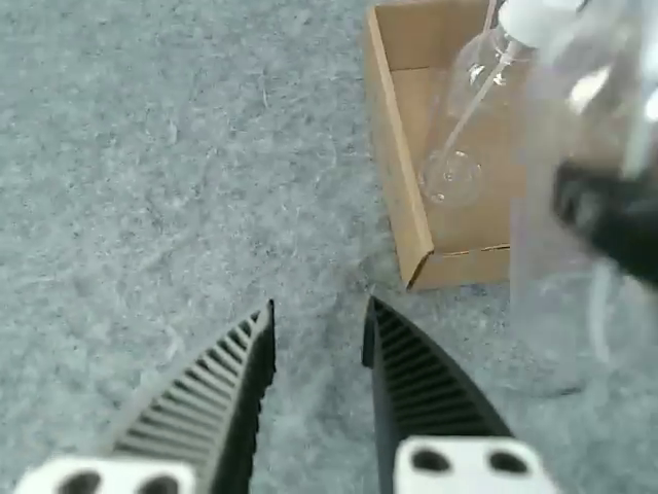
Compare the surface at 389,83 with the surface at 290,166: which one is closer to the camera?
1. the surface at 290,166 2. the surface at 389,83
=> 2. the surface at 389,83
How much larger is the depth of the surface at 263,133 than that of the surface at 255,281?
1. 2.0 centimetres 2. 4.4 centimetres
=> 2. 4.4 centimetres
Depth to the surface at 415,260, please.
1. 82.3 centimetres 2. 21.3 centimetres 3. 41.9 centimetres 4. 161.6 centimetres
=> 2. 21.3 centimetres
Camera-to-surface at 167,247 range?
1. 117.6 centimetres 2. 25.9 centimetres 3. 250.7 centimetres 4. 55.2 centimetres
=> 2. 25.9 centimetres
